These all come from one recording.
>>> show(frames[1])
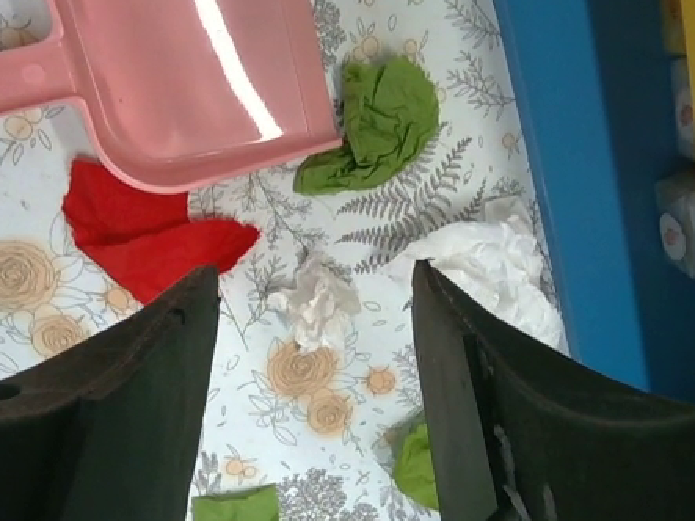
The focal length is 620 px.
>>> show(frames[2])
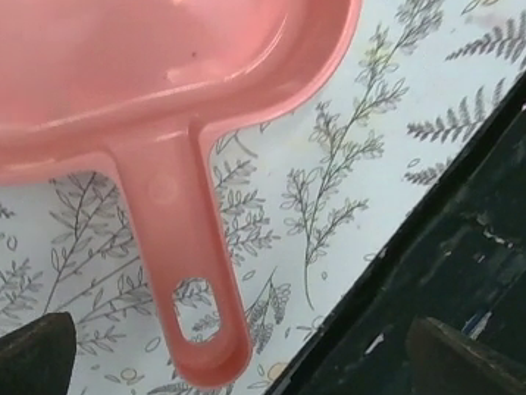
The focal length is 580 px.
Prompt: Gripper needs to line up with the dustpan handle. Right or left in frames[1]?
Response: left

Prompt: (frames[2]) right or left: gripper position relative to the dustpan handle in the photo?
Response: right

